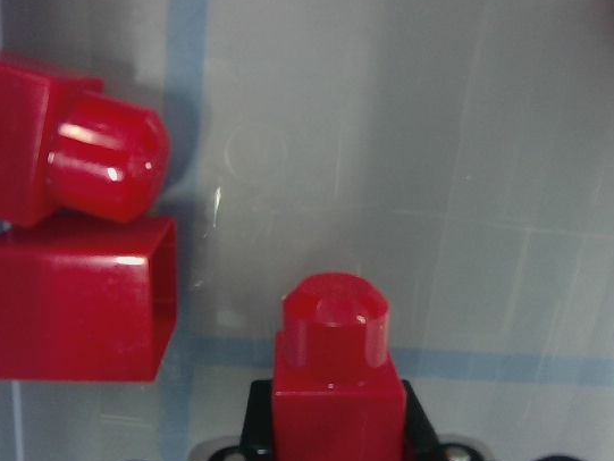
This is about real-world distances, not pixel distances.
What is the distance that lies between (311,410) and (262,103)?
0.257 ft

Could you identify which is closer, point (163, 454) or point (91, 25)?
point (91, 25)

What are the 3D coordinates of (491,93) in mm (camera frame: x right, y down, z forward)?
(50, -37, 145)

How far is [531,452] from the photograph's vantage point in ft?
0.592

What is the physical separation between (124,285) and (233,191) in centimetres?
4.5

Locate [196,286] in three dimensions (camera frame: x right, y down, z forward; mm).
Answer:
(-32, 16, 152)

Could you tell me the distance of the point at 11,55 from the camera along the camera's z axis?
0.394 ft

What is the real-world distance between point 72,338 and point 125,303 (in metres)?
0.014

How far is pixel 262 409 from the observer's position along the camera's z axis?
0.132 m

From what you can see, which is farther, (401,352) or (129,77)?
(401,352)

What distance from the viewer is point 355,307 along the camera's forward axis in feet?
0.415

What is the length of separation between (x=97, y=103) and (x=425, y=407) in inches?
5.22

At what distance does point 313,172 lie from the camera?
14.6 centimetres

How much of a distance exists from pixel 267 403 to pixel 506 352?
0.081 metres

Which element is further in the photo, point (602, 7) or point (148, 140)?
point (602, 7)

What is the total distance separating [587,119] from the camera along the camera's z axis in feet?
0.492

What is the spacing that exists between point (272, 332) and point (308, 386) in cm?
3.6

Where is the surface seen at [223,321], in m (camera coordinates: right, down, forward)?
(-0.025, 0.027, 0.156)

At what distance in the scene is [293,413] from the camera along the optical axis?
12.3cm

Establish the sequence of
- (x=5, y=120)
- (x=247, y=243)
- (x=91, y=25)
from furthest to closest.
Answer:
(x=247, y=243) → (x=91, y=25) → (x=5, y=120)

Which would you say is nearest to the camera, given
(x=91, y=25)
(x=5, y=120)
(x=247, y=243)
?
(x=5, y=120)

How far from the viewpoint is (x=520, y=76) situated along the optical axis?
0.145m

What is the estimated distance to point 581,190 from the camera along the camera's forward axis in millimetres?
156
